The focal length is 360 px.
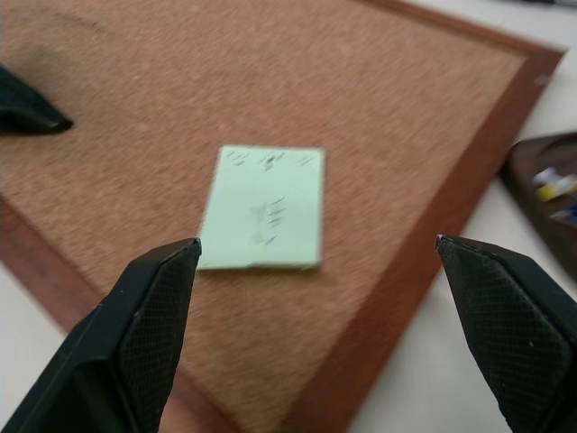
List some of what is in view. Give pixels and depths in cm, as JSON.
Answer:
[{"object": "green note", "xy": [265, 207], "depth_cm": 15.5}]

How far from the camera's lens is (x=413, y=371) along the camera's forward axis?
0.118 metres

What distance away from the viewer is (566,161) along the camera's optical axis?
17.3 centimetres

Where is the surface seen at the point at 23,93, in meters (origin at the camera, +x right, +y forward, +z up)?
(-0.137, 0.183, 0.065)

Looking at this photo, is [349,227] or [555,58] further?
[555,58]

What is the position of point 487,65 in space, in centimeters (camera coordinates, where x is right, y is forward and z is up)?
(12.4, 21.4, 9.3)

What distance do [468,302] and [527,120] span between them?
0.534 feet

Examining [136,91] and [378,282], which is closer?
[378,282]

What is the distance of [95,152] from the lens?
0.572 ft

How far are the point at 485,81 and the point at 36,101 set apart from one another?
0.249 metres

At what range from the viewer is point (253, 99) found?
0.643 ft

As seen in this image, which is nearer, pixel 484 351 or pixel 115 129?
pixel 484 351

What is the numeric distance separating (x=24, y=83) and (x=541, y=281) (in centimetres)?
24.0

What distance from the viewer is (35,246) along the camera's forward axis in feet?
0.473

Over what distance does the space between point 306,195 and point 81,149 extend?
11.6cm

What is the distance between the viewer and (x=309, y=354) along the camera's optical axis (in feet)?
0.398

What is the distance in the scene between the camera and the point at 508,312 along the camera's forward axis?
0.233ft

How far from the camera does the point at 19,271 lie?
5.42 inches
